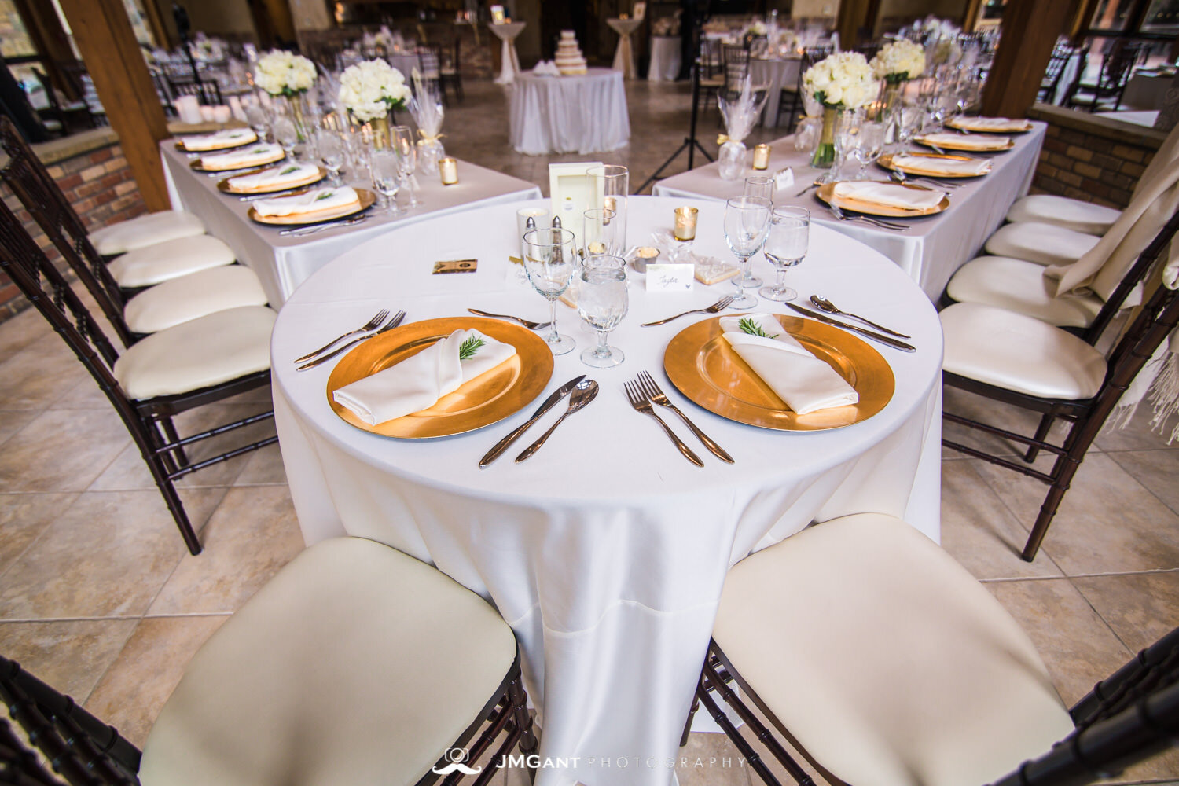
Query: how far past the gold charger plate at x=467, y=397 is the dinner knife at x=853, y=328, depth-wise
Result: around 0.156 m
Query: depth check: the gold rimmed charger at x=754, y=396 beyond the ivory chair cushion at x=1019, y=353?
Result: no
Query: Depth to the white folded napkin at x=421, y=377, please.
Result: around 0.958 m
Query: Which of the spot at pixel x=239, y=502 and the spot at pixel x=322, y=633 is the camera farther from?
Result: the spot at pixel x=239, y=502
Query: Range to the spot at pixel x=635, y=637?
Result: around 0.962 m
Query: the depth at the spot at pixel x=189, y=378?
Result: around 1.513 m
Query: Distance, the gold rimmed charger at x=754, y=396 to the white folded napkin at x=421, y=377?
Result: around 0.460 m
Query: Tell me the distance between the spot at pixel x=322, y=633 and the gold charger plate at x=467, y=397.
Result: around 0.386 m
